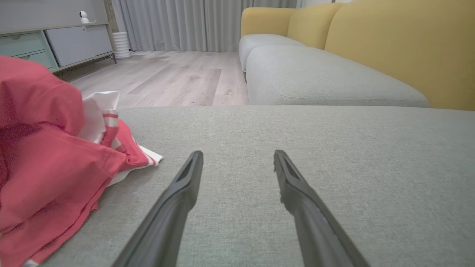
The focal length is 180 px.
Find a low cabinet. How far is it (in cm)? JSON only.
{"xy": [56, 44], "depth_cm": 153.1}
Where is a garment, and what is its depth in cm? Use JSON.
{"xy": [48, 163], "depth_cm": 13.2}
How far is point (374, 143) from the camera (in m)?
0.255
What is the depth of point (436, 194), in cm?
18.2
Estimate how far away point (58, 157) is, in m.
0.135
